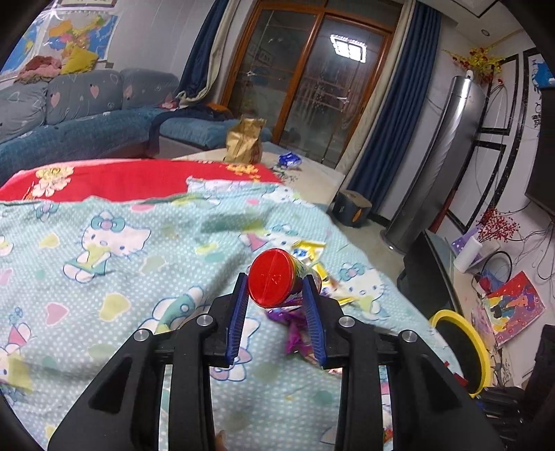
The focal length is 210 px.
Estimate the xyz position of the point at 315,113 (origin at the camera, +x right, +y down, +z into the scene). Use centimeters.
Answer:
(44.7, -130.2, 215.9)

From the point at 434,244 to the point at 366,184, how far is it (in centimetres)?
105.3

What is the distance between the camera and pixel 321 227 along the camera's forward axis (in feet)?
1.245

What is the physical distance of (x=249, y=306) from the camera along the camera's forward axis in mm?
214

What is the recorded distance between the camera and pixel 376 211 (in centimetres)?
205.3

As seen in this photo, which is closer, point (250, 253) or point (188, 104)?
point (250, 253)

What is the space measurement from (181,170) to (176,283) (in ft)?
1.042

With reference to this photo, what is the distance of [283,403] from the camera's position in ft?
0.441

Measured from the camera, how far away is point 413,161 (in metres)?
1.738

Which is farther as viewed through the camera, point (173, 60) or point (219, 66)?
point (173, 60)

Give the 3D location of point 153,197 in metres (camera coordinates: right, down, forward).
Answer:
(-0.201, -0.049, 0.306)

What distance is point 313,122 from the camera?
87.12 inches

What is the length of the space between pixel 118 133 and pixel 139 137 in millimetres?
234

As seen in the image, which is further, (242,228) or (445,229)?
(445,229)

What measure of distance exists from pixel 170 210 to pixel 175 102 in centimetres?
256.4

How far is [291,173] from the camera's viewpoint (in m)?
1.150

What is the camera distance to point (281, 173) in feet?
3.612

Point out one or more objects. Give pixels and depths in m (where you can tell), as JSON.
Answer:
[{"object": "red candy tube", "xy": [272, 279], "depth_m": 0.111}, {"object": "blue sofa", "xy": [86, 118]}, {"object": "cartoon-print blanket", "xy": [103, 243], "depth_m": 0.193}]
